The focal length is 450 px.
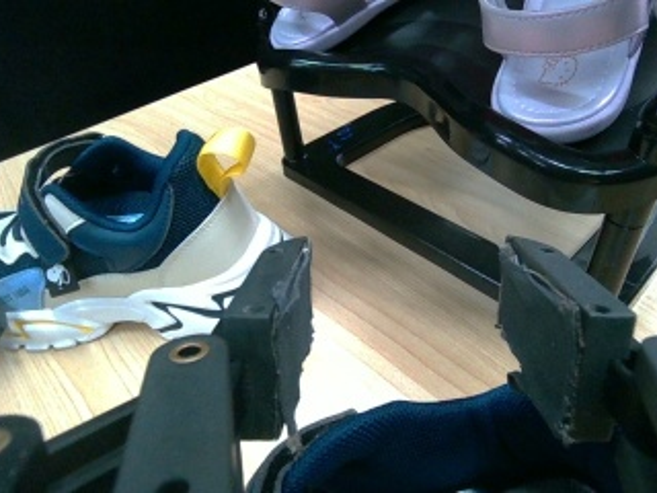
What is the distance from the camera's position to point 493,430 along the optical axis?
122 millimetres

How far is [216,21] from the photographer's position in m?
1.040

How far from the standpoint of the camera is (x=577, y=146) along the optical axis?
17.0 centimetres

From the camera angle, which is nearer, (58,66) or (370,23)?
(370,23)

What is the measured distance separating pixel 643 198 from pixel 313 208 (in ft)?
0.728

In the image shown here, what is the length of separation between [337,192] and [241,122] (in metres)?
0.187

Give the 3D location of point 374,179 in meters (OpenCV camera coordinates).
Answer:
(0.037, -0.053, 0.354)

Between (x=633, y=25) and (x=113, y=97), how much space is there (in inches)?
42.68

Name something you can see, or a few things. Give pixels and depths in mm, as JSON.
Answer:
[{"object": "navy collar", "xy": [428, 452], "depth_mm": 125}]

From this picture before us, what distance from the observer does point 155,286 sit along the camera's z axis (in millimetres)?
240

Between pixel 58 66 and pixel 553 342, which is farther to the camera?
pixel 58 66

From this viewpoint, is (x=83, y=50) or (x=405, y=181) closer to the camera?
(x=405, y=181)

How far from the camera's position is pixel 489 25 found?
16.2cm

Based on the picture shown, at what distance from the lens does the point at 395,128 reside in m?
0.394

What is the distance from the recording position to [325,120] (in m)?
0.443

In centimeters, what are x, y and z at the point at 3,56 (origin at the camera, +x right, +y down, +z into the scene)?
(-61.5, -36.1, 90.1)

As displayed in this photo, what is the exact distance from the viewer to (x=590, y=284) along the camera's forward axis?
7.6cm

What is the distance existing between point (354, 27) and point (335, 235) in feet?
0.432
